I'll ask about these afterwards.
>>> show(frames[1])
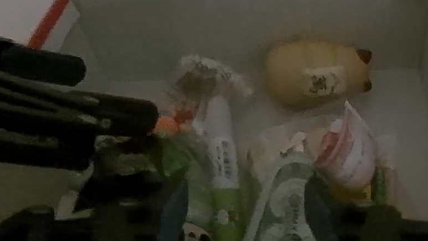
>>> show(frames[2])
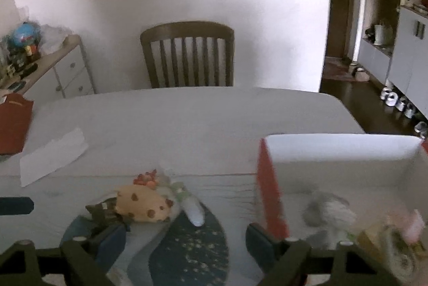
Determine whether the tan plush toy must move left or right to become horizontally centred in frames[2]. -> Right
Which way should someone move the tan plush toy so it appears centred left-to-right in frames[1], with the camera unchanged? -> Left
